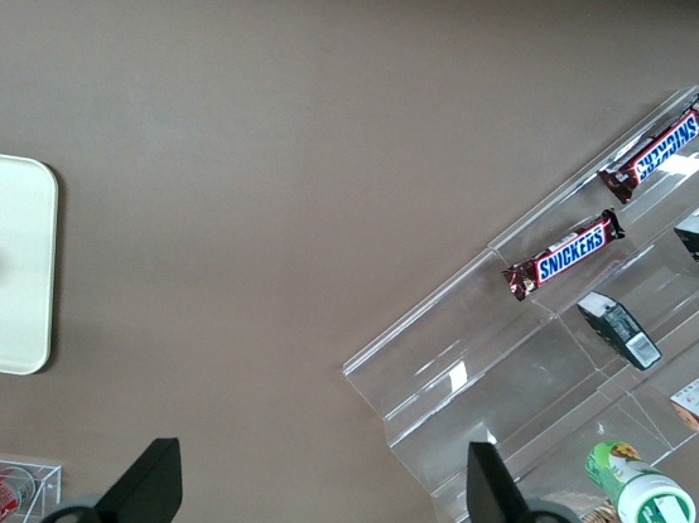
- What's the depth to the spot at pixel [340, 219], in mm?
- 599 millimetres
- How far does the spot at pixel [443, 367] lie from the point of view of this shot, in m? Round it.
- 0.60 metres
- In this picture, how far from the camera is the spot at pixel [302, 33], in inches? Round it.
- 23 inches
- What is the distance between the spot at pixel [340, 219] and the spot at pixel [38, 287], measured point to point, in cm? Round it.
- 37 centimetres
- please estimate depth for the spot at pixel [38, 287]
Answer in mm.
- 623 millimetres
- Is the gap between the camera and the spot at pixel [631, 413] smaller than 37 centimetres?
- no
